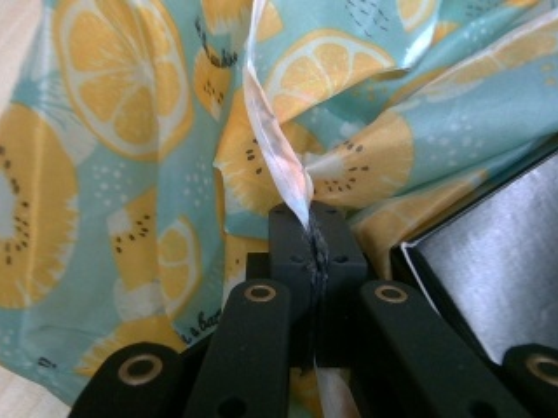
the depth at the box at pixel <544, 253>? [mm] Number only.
92
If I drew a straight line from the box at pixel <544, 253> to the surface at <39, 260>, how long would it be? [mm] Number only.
122
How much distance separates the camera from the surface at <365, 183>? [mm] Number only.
95
